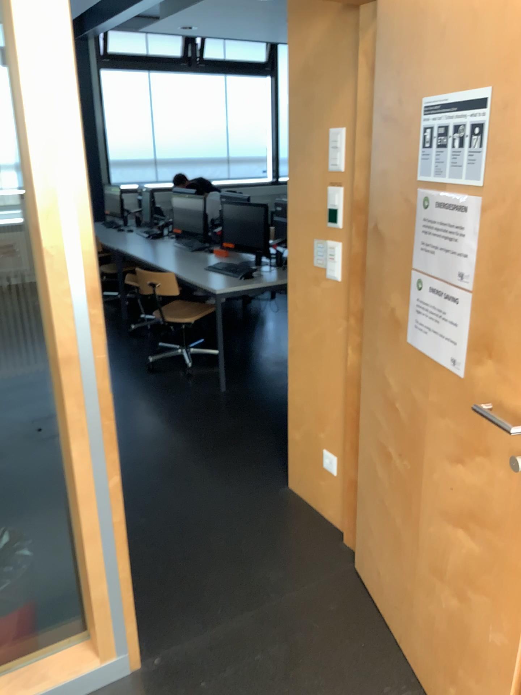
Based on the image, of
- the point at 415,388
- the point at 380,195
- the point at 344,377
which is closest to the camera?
the point at 415,388

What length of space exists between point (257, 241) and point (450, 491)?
342 cm

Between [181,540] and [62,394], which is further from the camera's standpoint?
[181,540]

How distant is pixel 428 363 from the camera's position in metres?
1.53

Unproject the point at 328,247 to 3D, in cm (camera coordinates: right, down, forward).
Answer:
(27, -37, 230)

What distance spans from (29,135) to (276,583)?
176 cm

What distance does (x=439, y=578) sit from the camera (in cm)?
158

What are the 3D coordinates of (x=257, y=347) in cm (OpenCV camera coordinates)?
(-1, 6, 480)

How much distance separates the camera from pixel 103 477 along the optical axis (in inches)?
64.8

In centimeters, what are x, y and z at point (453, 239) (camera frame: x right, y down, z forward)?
(45, -24, 137)

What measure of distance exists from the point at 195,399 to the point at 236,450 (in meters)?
0.78

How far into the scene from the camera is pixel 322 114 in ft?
6.97

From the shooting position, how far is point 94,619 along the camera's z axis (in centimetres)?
177

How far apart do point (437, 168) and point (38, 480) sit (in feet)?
8.17

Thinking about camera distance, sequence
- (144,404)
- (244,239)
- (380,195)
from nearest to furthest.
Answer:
1. (380,195)
2. (144,404)
3. (244,239)

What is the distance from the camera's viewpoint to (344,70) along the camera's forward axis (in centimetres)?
194

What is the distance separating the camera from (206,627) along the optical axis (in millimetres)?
2025

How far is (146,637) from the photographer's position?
1.99 m

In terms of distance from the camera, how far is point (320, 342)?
2.39m

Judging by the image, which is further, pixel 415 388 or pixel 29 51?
pixel 415 388

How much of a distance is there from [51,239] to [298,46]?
1320 mm

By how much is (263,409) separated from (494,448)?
8.29 feet
